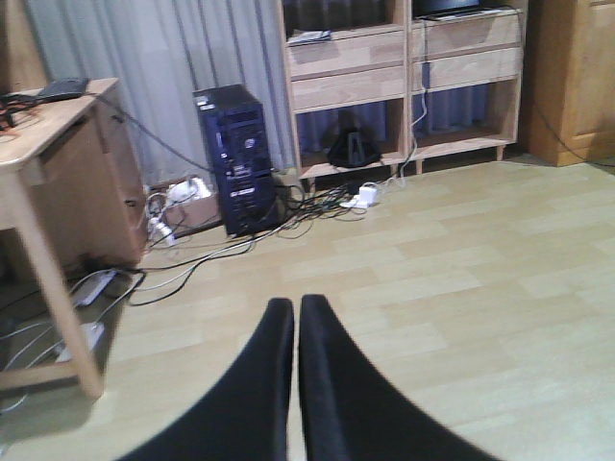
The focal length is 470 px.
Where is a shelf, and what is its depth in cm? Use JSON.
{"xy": [346, 86], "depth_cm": 229.8}
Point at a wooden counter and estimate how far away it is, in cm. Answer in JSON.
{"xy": [58, 115], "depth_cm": 152.2}
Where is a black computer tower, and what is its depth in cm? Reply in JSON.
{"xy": [235, 158], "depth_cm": 204.3}
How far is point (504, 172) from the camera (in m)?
2.48
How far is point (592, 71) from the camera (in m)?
2.27
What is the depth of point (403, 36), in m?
2.23
